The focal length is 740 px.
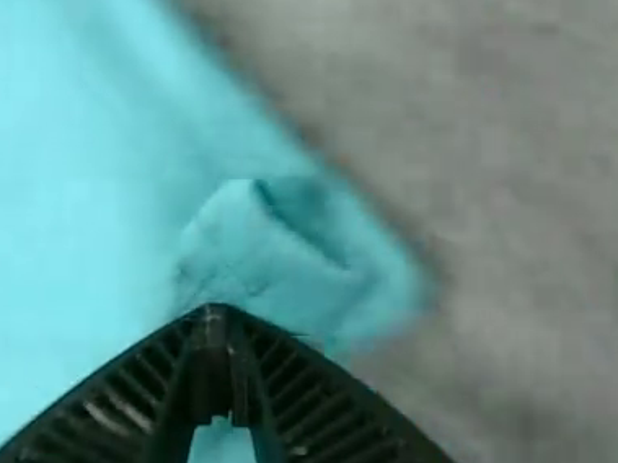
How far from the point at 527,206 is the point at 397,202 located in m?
0.03

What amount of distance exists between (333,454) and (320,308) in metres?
0.05

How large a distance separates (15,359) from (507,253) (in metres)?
0.10

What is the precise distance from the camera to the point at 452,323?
150mm

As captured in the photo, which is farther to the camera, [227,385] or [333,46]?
[333,46]

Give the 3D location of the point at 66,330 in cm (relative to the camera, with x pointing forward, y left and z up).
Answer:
(13.9, 4.6, -1.9)

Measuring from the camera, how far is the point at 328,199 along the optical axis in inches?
5.69

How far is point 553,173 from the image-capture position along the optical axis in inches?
5.86

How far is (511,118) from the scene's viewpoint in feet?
0.48

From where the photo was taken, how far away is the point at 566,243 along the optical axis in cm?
15.0

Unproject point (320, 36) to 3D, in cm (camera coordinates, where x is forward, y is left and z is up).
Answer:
(14.3, -0.2, 3.8)

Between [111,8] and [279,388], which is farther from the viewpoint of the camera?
[111,8]

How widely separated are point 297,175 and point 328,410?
5.4 cm

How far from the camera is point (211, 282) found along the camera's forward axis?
0.460ft

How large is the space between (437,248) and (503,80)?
0.04 meters

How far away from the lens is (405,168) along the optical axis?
147mm

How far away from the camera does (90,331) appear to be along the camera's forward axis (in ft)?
0.46

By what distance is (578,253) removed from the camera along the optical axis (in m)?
0.15

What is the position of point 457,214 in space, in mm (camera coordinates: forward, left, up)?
(148, -29, 3)

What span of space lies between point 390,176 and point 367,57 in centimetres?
2.4

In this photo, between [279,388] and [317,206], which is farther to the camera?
[317,206]
